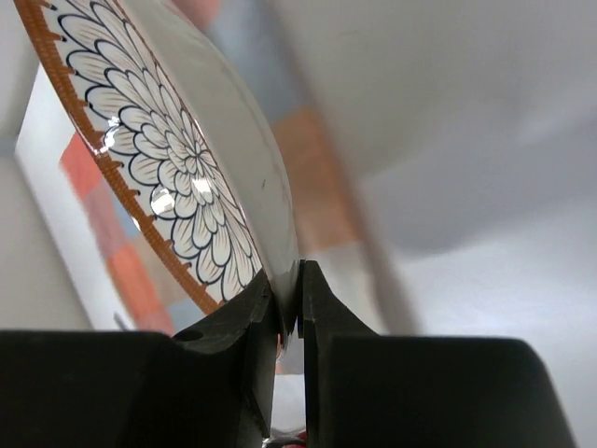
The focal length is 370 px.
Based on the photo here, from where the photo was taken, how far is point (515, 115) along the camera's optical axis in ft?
0.600

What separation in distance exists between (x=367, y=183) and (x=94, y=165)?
0.436 m

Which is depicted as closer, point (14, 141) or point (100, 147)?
point (100, 147)

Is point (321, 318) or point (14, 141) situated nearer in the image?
point (321, 318)

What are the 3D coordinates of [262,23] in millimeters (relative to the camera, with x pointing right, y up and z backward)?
(-32, 141, -260)

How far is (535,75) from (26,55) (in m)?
0.677

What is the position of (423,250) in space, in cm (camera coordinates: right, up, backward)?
(7.5, -1.9, -23.7)

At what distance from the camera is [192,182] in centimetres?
22.2

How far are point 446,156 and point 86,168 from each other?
520mm

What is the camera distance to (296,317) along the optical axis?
0.087 metres

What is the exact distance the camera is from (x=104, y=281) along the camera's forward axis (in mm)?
651

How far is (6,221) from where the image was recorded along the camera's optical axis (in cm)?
74.6

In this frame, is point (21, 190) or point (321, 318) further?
point (21, 190)

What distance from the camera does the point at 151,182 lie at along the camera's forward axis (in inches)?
9.27

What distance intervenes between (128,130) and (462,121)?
19.5 centimetres

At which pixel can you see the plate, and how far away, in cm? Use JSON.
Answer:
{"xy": [178, 169], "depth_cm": 22.5}

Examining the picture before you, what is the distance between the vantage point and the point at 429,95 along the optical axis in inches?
8.14

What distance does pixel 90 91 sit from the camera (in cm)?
20.9
